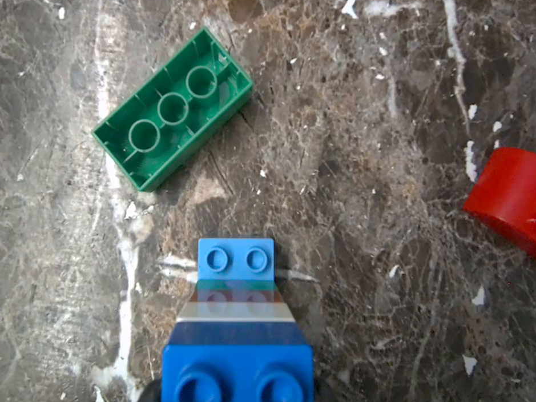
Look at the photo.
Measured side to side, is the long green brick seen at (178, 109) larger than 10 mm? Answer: Yes.
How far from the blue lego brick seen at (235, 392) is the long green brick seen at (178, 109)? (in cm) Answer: 11.6 cm.
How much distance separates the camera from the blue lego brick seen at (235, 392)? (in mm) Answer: 77 mm.
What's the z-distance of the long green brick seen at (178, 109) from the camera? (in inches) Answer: 6.6 in.
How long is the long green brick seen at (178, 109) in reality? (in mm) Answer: 65 mm.
